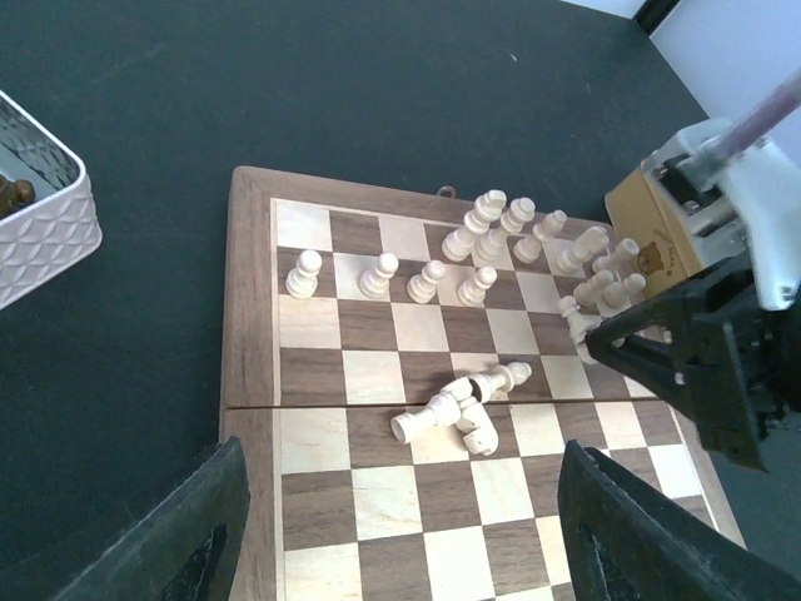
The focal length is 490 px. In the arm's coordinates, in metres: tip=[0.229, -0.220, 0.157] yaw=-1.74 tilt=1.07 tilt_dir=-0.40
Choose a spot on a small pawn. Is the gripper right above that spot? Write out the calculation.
Small pawn: at (302, 281)
Spot straight below the gripper: (281, 547)
Error right in the image ≈ -0.010 m, after correcting for the viewing angle (in raw pixels, the point is right of the landing spot)
Error up in the image ≈ 0.118 m
Image right, in the arm's axes = (cos(yaw), sin(yaw)) = (cos(-1.74), sin(-1.74)) = (-0.168, -0.986)
Image up, in the arm's axes = (-sin(yaw), cos(yaw)) = (0.986, -0.168)
Move = error right · image right + error up · image up = -0.010 · (-0.168, -0.986) + 0.118 · (0.986, -0.168) = (0.118, -0.010) m
Goal = tip + move = (0.229, -0.220) + (0.118, -0.010) = (0.347, -0.230) m
Length of the move = √(0.118² + (-0.010)²) = 0.118 m
Lined up (within 0.02 m)? 0.118 ≥ 0.02, so no
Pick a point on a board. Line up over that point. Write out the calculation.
Board: at (363, 513)
Spot straight below the gripper: (281, 547)
Error right in the image ≈ 0.033 m
Error up in the image ≈ 0.015 m
Image right, in the arm's axes = (cos(yaw), sin(yaw)) = (cos(-1.74), sin(-1.74)) = (-0.168, -0.986)
Image up, in the arm's axes = (-sin(yaw), cos(yaw)) = (0.986, -0.168)
Move = error right · image right + error up · image up = 0.033 · (-0.168, -0.986) + 0.015 · (0.986, -0.168) = (0.009, -0.035) m
Goal = tip + move = (0.229, -0.220) + (0.009, -0.035) = (0.238, -0.255) m
Length of the move = √(0.009² + (-0.035)²) = 0.036 m
Lined up before the move (within 0.02 m)? 0.036 ≥ 0.02, so no
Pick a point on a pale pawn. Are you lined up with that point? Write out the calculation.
Pale pawn: at (527, 249)
Spot straight below the gripper: (281, 547)
Error right in the image ≈ 0.131 m
Error up in the image ≈ 0.183 m
Image right, in the arm's axes = (cos(yaw), sin(yaw)) = (cos(-1.74), sin(-1.74)) = (-0.168, -0.986)
Image up, in the arm's axes = (-sin(yaw), cos(yaw)) = (0.986, -0.168)
Move = error right · image right + error up · image up = 0.131 · (-0.168, -0.986) + 0.183 · (0.986, -0.168) = (0.158, -0.160) m
Goal = tip + move = (0.229, -0.220) + (0.158, -0.160) = (0.387, -0.380) m
Length of the move = √(0.158² + (-0.160)²) = 0.225 m
Lined up (within 0.02 m)? 0.225 ≥ 0.02, so no
